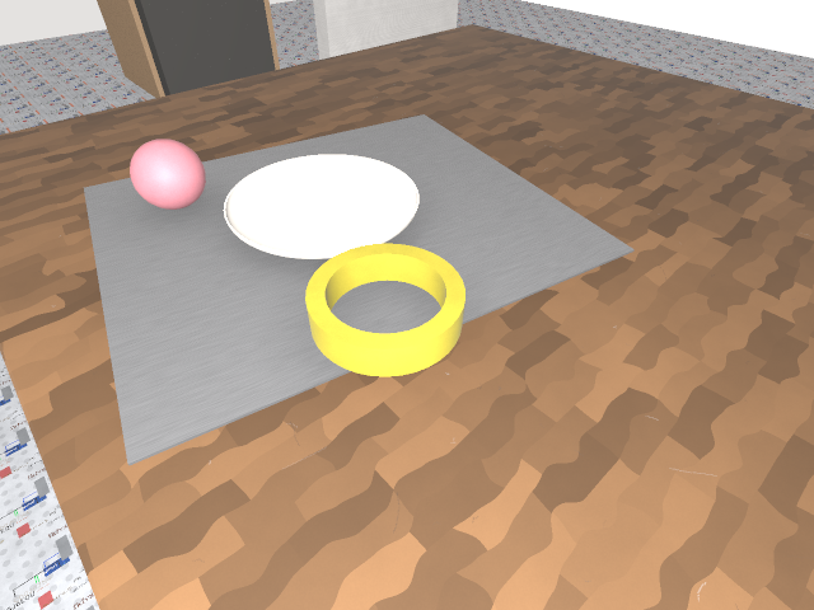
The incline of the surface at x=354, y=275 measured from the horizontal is 90°.
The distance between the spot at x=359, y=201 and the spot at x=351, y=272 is 11.6 centimeters.
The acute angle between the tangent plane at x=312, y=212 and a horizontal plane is 0°.
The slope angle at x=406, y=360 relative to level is 90°.
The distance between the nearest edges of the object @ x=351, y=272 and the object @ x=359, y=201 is 0.9 centimeters.
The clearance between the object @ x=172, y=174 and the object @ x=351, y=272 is 15.4 centimeters.
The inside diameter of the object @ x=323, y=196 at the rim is 15.7 centimeters.
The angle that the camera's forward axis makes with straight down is 47°.
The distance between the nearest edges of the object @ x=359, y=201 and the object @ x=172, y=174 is 2.3 centimeters.
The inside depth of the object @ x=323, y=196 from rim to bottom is 1.4 centimeters.
